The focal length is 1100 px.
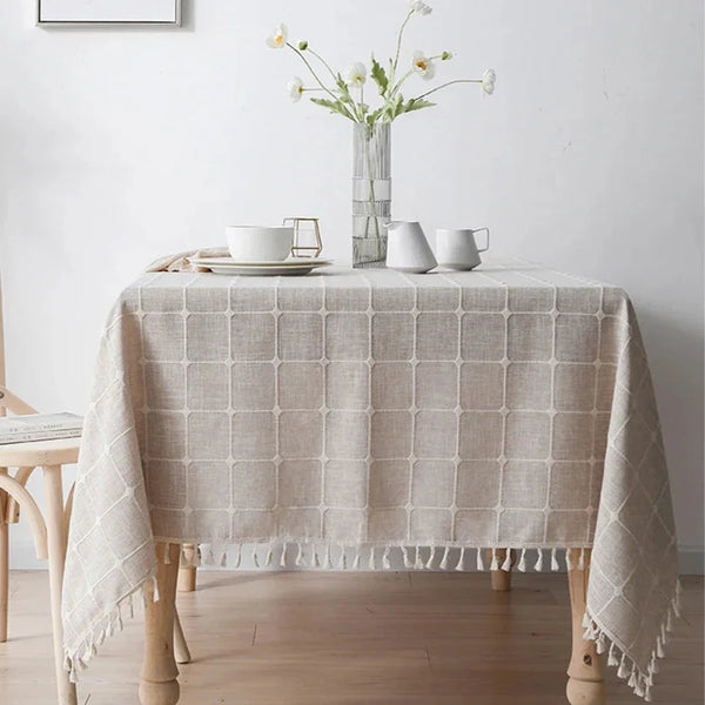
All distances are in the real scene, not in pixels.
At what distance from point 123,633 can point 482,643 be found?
29.3 inches

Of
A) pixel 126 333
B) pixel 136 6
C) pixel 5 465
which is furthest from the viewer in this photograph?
pixel 136 6

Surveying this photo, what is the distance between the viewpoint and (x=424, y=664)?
7.01 feet

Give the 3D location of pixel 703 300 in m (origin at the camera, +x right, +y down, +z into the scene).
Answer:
(0.85, -0.13, 2.68)

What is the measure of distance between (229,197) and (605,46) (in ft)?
3.13

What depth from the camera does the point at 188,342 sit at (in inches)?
63.0

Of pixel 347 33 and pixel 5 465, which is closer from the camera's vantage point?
pixel 5 465

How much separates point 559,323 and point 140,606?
1310 millimetres

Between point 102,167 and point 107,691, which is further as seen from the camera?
point 102,167

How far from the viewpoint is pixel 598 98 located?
103 inches

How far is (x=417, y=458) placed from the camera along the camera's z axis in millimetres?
1641

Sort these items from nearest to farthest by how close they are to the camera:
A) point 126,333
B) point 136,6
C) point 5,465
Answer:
1. point 126,333
2. point 5,465
3. point 136,6

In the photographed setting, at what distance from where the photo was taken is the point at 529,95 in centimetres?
260

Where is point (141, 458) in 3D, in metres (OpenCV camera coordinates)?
(-0.31, 0.16, 1.62)

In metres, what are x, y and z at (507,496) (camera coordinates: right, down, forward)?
(0.23, 0.21, 1.65)

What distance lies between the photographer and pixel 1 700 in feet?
6.46

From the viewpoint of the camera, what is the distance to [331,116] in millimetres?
2604

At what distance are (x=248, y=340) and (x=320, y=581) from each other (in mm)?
1182

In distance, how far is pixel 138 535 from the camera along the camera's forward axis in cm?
157

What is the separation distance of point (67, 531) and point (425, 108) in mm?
1324

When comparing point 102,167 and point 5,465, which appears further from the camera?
point 102,167

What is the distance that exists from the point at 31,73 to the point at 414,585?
59.1 inches

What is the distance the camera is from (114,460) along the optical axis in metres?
1.57
